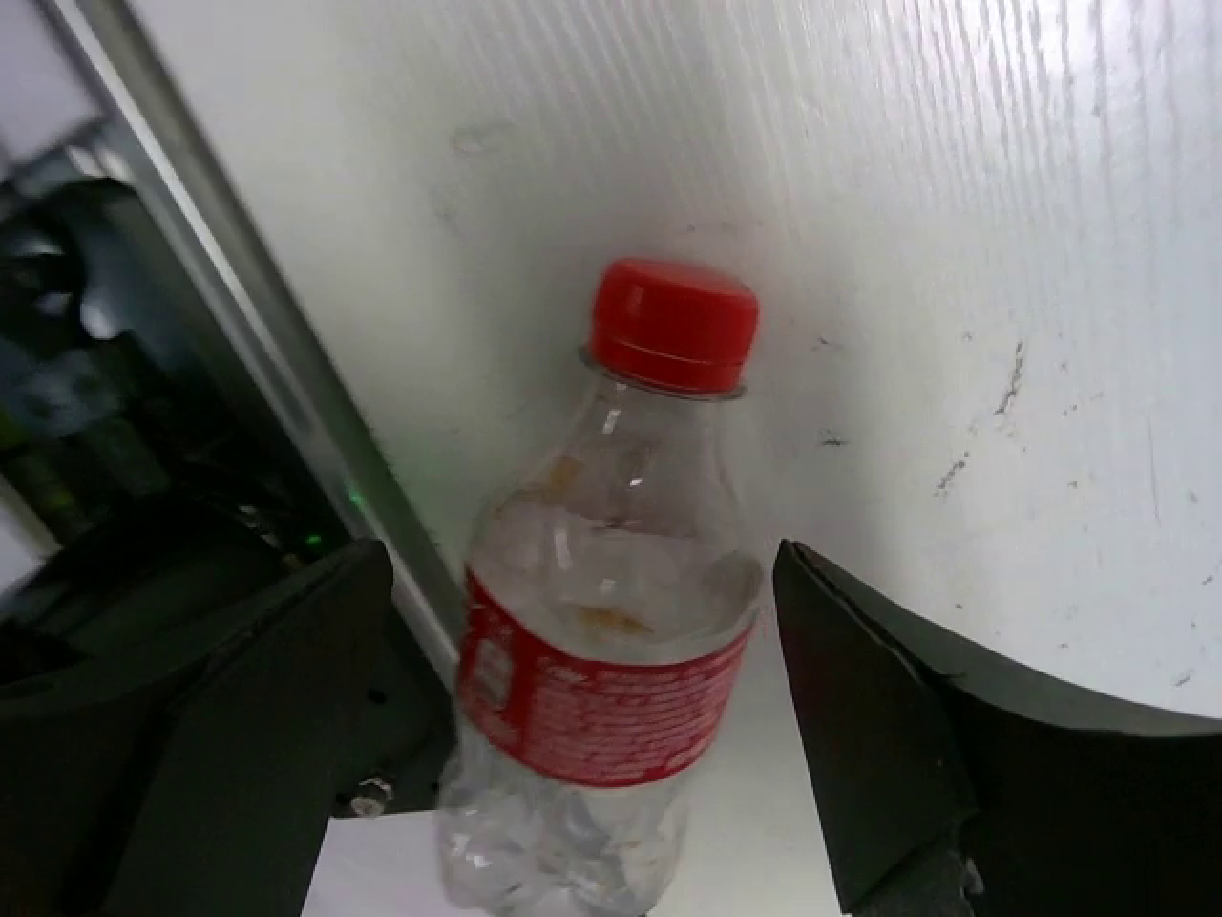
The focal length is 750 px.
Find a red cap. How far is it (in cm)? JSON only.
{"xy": [673, 329], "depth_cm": 12.4}
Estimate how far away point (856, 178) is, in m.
0.136
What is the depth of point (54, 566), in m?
0.156
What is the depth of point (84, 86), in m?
0.154
